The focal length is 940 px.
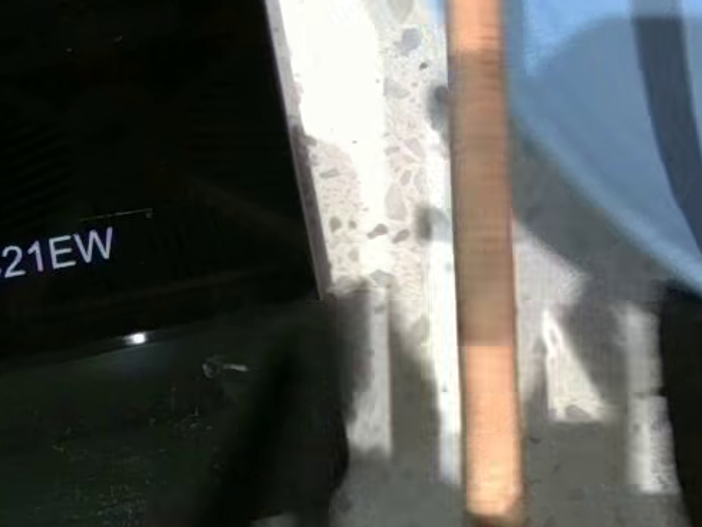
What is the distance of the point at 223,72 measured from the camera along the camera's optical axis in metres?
0.150

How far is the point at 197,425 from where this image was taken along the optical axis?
5.44 inches

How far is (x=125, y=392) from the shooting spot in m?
0.139

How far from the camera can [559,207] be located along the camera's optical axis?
150 millimetres

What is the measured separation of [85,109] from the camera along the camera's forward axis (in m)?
0.149

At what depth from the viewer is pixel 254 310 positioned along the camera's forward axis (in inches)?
5.56

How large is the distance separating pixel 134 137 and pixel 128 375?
0.121 feet

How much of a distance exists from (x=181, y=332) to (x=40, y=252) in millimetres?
25

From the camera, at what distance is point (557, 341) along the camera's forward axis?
146 mm

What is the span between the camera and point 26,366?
14.1 centimetres

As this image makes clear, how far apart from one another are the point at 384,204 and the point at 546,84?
3.3cm

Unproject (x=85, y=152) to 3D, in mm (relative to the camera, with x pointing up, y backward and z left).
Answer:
(16, -148, 41)

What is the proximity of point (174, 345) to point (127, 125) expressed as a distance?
35 mm

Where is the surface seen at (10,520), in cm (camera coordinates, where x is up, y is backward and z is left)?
(-3.8, -13.7, 5.0)

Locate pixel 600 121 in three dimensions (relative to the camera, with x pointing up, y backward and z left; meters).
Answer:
(0.020, -0.134, -0.036)

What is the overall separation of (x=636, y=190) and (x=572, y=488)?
0.155 feet

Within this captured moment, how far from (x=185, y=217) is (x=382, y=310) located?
0.033 metres

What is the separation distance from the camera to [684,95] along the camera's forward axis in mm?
134
